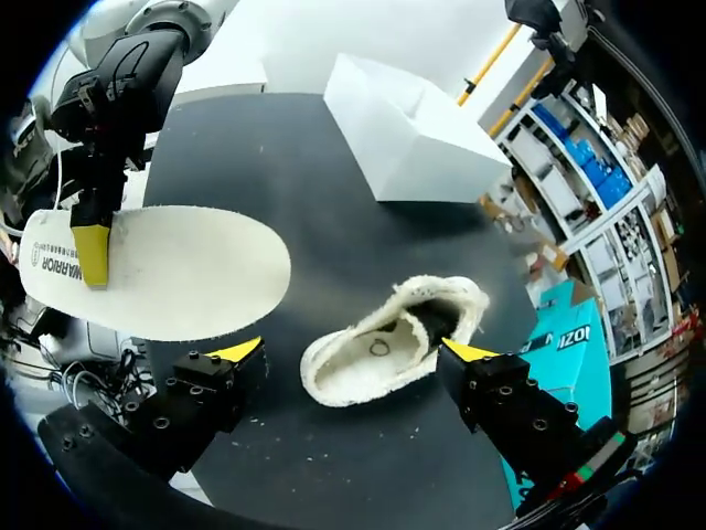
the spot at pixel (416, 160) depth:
30.7 cm
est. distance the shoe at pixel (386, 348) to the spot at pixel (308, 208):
21.4 cm
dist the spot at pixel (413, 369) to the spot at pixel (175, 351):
24.1 cm
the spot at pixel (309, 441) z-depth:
18.9 cm
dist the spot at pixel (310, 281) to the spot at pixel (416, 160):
22.4 cm
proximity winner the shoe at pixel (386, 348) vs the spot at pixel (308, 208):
The shoe at pixel (386, 348)
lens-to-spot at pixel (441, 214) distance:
42.4 cm
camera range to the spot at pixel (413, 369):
18.6 cm
